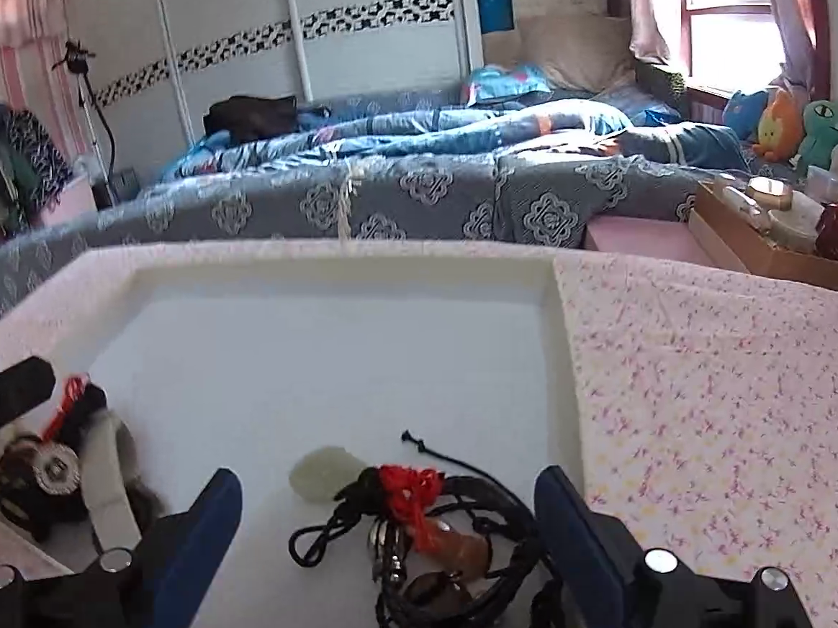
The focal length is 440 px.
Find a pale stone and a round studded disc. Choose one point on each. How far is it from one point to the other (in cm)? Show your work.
Pale stone: pixel (324, 471), depth: about 19.6 cm
Round studded disc: pixel (54, 467), depth: about 15.4 cm
Difference across the image: about 12.2 cm
Depth difference = 19.6 - 15.4 = 4.2 cm
Total distance = sqrt(difference across the image^2 + depth difference^2) = sqrt(12.2^2 + 4.2^2) = 12.9 cm
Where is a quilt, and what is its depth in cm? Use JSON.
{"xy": [745, 424], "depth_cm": 17.8}
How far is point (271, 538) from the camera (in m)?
0.172
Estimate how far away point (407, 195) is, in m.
0.663
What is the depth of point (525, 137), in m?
1.121
